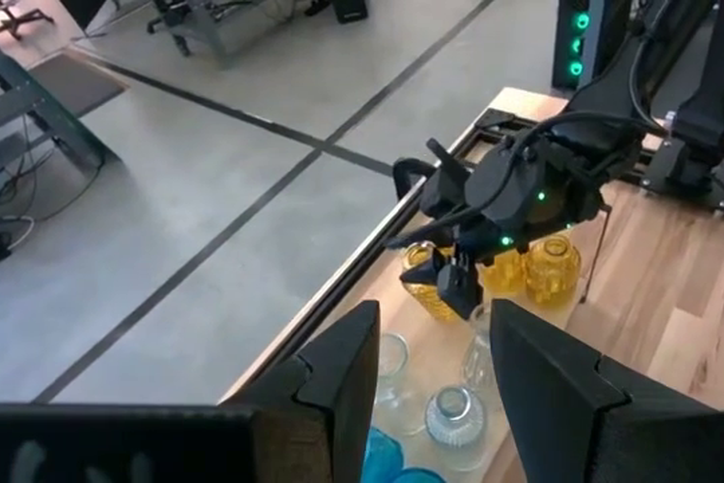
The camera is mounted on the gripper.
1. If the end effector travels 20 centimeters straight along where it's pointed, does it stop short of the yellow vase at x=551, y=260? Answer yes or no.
yes
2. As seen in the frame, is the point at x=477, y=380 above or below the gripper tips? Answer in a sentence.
The point at x=477, y=380 appears below the gripper tips in the frame.
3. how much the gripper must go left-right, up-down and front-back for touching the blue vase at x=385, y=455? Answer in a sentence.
The blue vase at x=385, y=455 is 2.5 centimeters left, 25.2 centimeters down and 20.2 centimeters forward.
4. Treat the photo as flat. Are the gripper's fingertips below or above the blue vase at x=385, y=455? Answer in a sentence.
The gripper's fingertips appear above the blue vase at x=385, y=455 in the photo.
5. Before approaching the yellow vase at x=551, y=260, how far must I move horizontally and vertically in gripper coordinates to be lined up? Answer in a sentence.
To line the gripper up with the yellow vase at x=551, y=260 in its own frame, it should move 15.9 centimeters right and 12.9 centimeters down.
